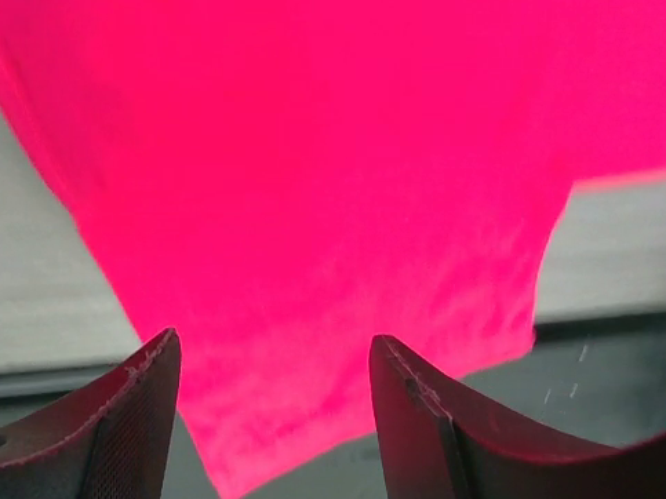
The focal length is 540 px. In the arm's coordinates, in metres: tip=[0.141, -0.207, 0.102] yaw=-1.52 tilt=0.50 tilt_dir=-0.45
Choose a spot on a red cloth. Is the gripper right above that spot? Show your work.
Red cloth: at (306, 150)
Spot straight below the gripper: (226, 236)
Gap right in the picture ~ 0.034 m
Gap up in the picture ~ 0.034 m
Picture right, in the arm's axes = (cos(yaw), sin(yaw)) = (cos(-1.52), sin(-1.52)) = (0.051, -0.999)
Picture up, in the arm's axes = (-sin(yaw), cos(yaw)) = (0.999, 0.051)
Move = gap right * picture right + gap up * picture up = 0.034 * (0.051, -0.999) + 0.034 * (0.999, 0.051) = (0.036, -0.032) m
Goal = tip + move = (0.141, -0.207) + (0.036, -0.032) = (0.177, -0.239) m
Distance to move = sqrt(0.036**2 + (-0.032)**2) = 0.048 m
Lined up (within 0.02 m)? 0.048 >= 0.02, so no
